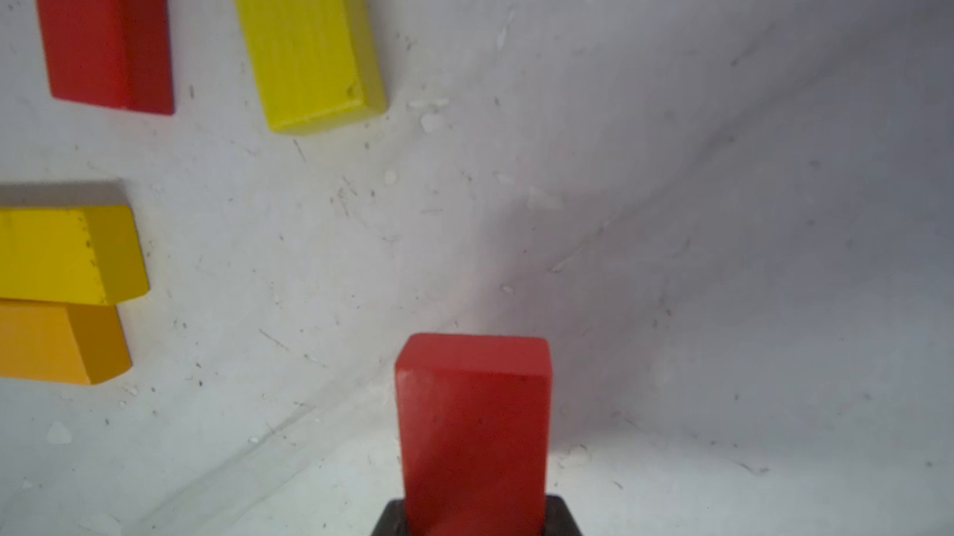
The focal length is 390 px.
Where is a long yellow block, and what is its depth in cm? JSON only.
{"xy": [61, 255], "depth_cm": 12.8}
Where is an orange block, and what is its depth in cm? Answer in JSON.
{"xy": [50, 342], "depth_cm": 13.9}
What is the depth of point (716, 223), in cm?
9.8
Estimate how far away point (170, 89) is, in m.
0.119
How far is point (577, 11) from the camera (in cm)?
9.3
